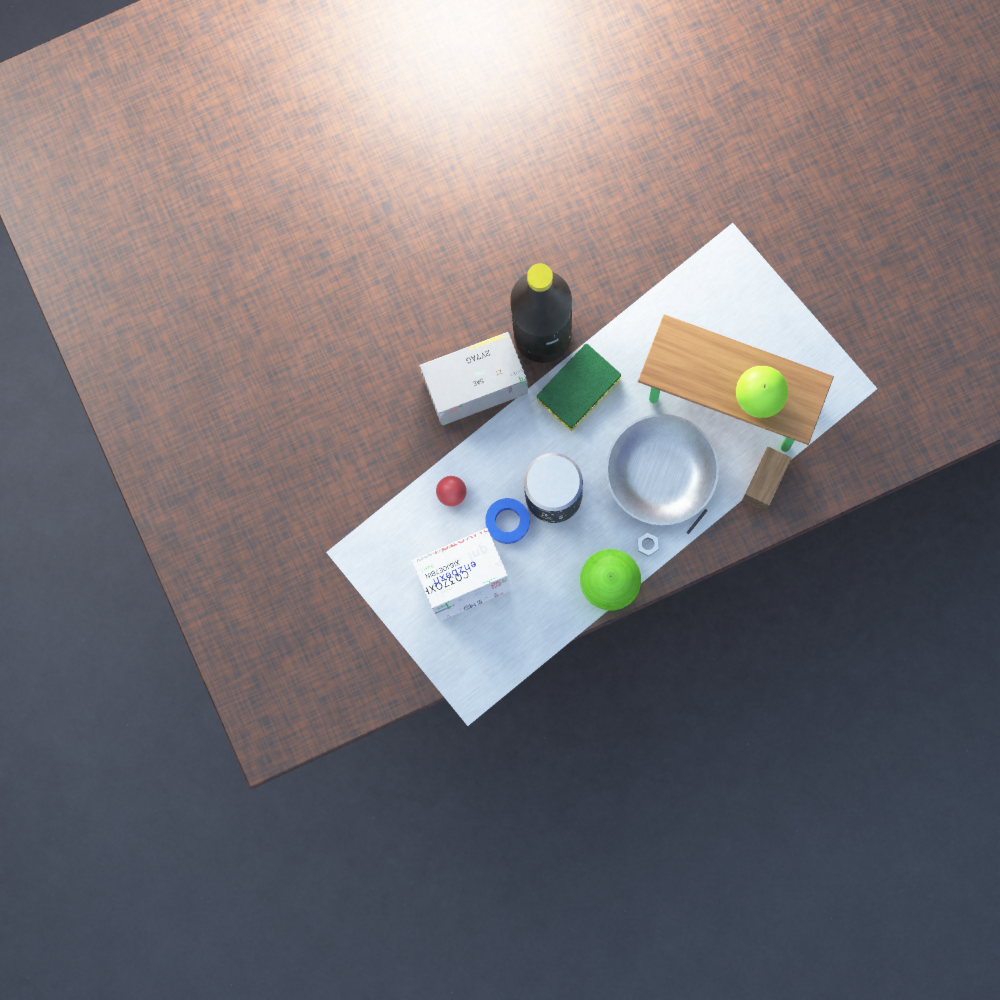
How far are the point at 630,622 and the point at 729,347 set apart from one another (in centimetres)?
108.5

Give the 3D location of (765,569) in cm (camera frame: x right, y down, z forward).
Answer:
(45.7, 12.0, 375.3)

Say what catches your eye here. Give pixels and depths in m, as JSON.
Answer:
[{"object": "can", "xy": [553, 487], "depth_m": 2.723}, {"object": "block", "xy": [766, 479], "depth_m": 2.775}]

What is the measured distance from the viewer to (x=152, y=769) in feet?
12.242

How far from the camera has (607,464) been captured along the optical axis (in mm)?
2805

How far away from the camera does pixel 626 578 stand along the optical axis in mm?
2744

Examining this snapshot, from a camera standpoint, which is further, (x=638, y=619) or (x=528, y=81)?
(x=638, y=619)

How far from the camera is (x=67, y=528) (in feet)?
12.471

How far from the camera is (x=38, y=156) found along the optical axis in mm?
2926

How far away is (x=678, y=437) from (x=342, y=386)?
0.445 m

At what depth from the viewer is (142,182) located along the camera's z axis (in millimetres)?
2916

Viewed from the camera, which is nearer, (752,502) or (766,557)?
(752,502)

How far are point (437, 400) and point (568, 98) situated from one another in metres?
0.468

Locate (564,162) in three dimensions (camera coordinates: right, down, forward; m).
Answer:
(0.086, -0.449, 2.902)

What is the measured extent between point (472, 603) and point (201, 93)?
2.584 ft

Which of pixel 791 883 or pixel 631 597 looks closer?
pixel 631 597

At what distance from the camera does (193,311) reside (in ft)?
9.468

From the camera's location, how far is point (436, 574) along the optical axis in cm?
265.9
